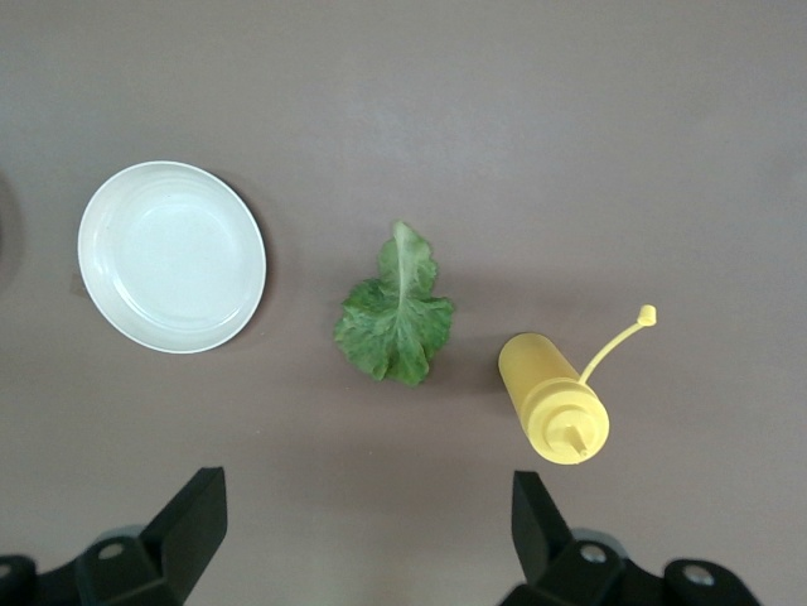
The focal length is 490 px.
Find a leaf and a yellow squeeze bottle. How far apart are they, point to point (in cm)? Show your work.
Leaf: at (394, 327), depth ≈ 51.4 cm
Yellow squeeze bottle: at (561, 413), depth ≈ 36.0 cm
Difference in the image plane ≈ 14.0 cm
Depth difference = 51.4 − 36.0 = 15.4 cm
Straight-line distance = √(difference in the image plane² + depth difference²) = √(14.0² + 15.4²) = 20.8 cm
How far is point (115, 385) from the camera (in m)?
0.562
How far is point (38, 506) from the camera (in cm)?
60.2
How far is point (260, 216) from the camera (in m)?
0.511
